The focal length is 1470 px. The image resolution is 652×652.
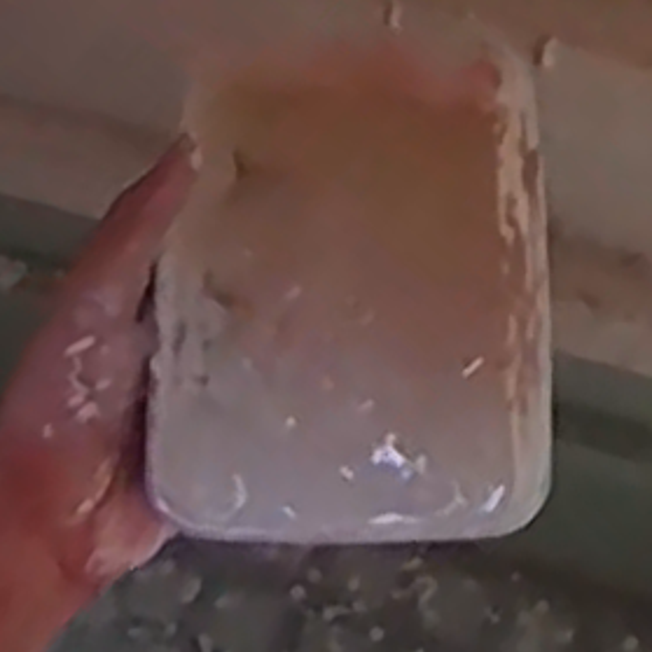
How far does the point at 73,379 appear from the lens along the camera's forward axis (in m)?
0.420

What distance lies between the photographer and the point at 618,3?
1.922ft

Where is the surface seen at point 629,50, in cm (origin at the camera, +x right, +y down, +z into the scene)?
(12.3, -11.1, 57.9)

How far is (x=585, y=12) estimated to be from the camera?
1.936 feet

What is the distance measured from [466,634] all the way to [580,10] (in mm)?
1072

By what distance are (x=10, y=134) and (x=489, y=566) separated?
0.848m

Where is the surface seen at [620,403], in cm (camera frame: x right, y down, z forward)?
(21.3, 5.6, 105.9)

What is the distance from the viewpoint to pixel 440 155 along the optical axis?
48.9 cm

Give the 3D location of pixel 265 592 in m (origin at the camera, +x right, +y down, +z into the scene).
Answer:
(-0.060, 0.273, 1.572)

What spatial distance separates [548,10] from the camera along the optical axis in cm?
59.6

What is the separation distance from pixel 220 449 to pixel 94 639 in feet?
3.821

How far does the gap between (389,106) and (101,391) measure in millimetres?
142

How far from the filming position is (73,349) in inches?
16.62

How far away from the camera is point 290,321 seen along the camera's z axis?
0.471 m

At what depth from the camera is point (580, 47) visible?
589mm

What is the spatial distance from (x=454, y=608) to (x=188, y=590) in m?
0.276

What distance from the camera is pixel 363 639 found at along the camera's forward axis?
5.105ft
